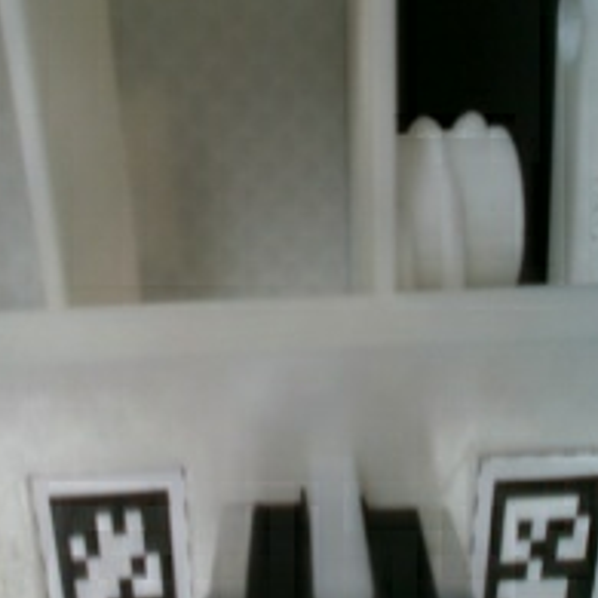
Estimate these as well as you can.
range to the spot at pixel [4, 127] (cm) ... 12.5
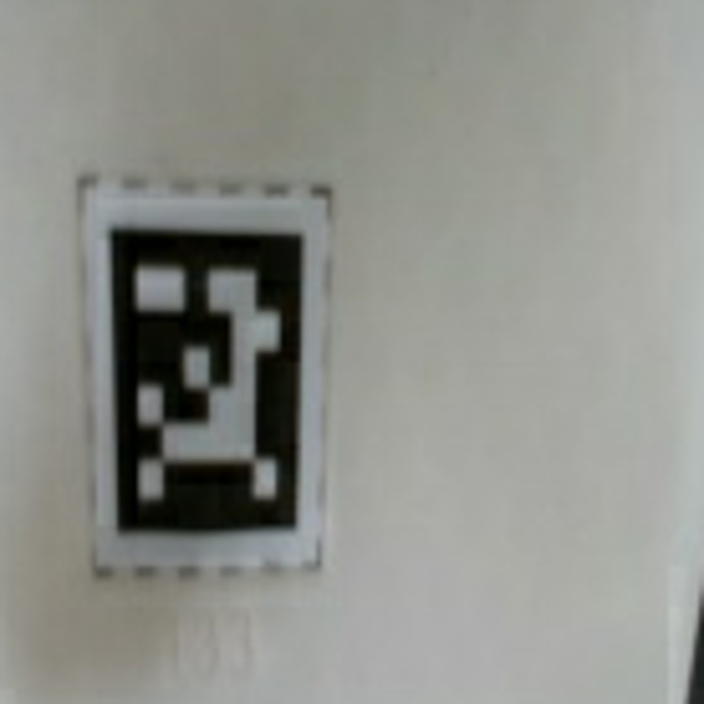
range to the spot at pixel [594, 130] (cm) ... 8.6
